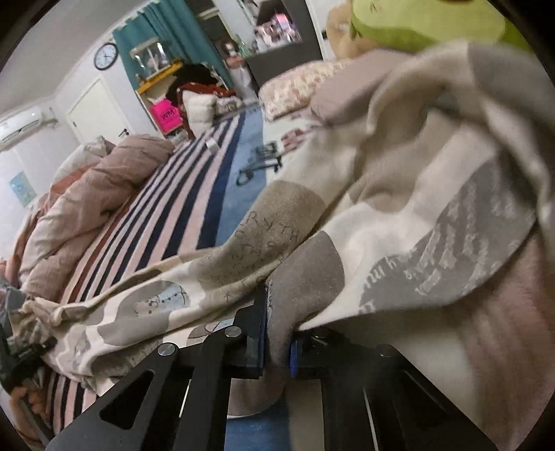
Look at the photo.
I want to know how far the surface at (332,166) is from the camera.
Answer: 15.2 cm
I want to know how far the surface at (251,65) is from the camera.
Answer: 86.2 cm
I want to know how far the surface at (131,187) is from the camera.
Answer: 66.1 cm
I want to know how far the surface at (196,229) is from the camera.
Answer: 27.2 cm
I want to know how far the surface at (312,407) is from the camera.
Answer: 8.6 cm
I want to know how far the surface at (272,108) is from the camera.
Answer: 50.2 cm
